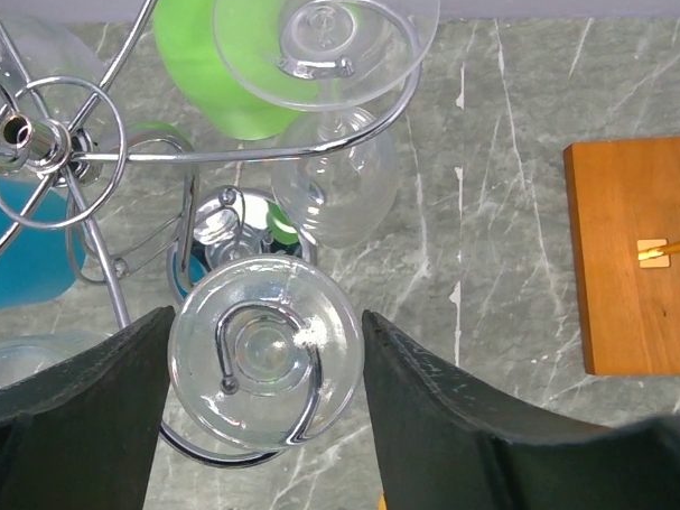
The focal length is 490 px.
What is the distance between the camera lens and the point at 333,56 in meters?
0.147

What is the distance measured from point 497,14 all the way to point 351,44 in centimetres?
43.5

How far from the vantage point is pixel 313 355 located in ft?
0.457

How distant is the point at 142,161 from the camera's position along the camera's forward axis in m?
0.166

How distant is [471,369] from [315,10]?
388 mm

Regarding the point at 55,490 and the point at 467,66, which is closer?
the point at 55,490

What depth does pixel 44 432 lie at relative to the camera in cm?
6.6

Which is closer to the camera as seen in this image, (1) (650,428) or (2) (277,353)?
(1) (650,428)

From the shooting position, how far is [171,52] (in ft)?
0.788

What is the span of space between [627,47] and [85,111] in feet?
1.738

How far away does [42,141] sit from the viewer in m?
0.151

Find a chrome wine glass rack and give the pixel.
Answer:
(33,130)

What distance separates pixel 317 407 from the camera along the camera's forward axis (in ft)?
0.452

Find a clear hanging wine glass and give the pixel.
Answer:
(266, 351)

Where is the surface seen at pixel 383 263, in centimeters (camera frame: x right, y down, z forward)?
(4.1, 0.9, 48.0)

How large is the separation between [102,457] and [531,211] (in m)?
0.467

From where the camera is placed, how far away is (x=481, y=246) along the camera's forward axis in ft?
1.583

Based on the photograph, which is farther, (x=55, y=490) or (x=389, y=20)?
(x=389, y=20)

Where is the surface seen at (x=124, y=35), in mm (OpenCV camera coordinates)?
(-239, -245, 516)
